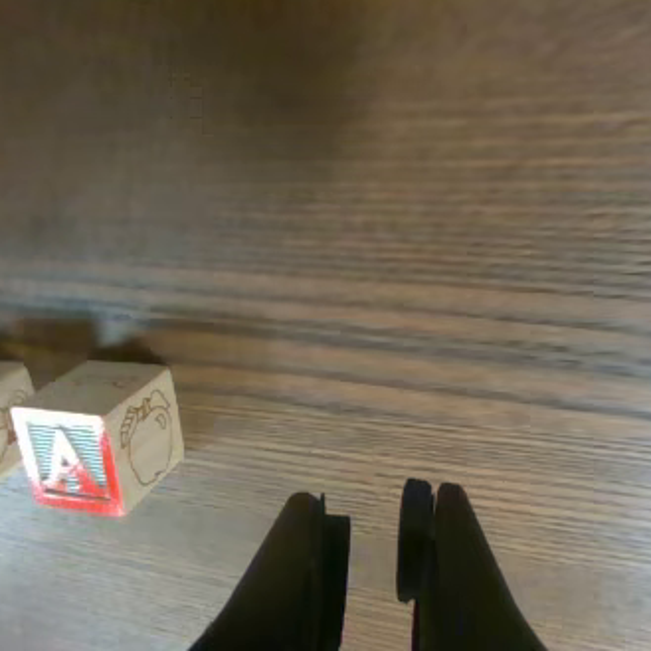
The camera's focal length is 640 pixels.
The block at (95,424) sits sixteen centimetres from the camera.
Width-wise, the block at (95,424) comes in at four centimetres.
